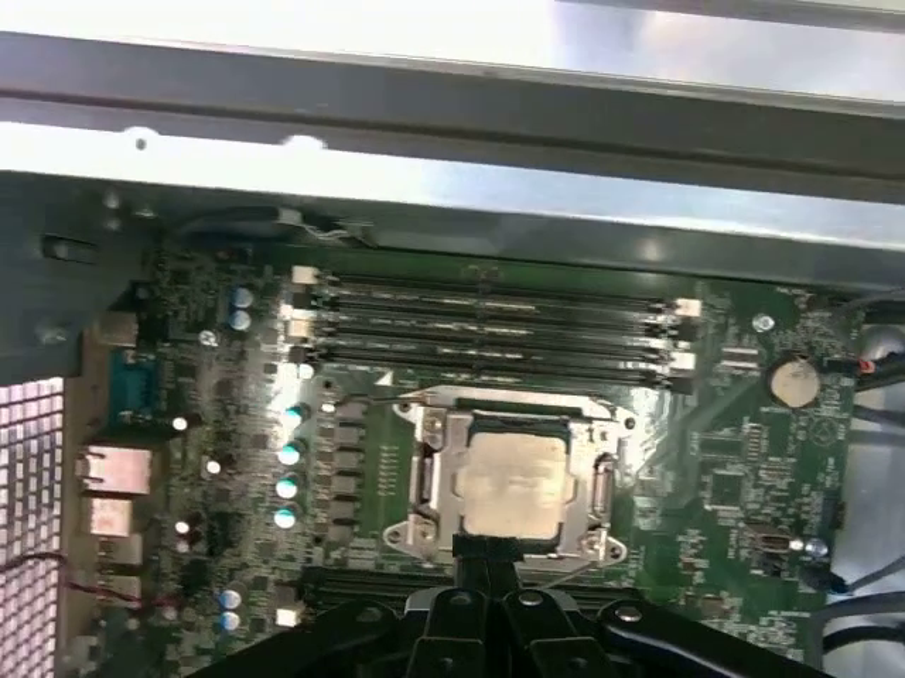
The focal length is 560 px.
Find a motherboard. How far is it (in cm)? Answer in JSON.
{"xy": [328, 410], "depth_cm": 23.5}
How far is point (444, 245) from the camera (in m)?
0.215
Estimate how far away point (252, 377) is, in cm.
23.4
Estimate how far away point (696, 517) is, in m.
0.242
